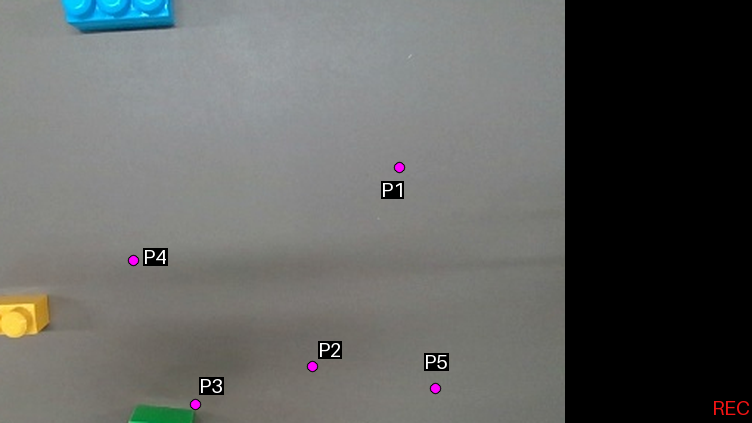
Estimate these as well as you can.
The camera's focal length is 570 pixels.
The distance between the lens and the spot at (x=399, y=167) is 57.5 centimeters.
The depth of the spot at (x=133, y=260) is 56.8 centimeters.
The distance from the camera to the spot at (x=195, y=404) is 59.2 centimeters.
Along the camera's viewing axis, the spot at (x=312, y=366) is 59.5 centimeters out.
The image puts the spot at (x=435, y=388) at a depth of 60.7 centimeters.
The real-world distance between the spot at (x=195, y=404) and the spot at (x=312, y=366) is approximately 12.9 centimeters.
